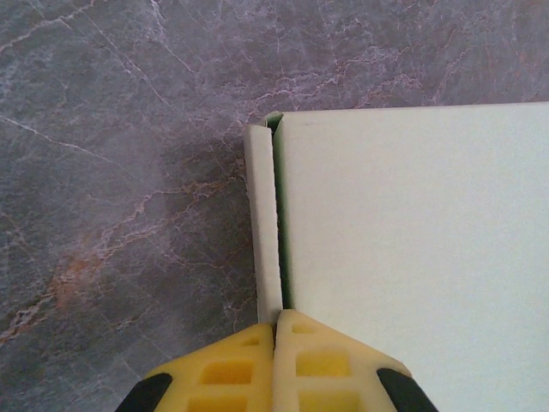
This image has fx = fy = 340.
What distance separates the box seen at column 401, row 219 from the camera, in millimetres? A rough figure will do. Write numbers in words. One hundred eight millimetres.
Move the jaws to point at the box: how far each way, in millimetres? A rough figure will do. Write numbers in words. Right forty millimetres / up twenty-one millimetres.
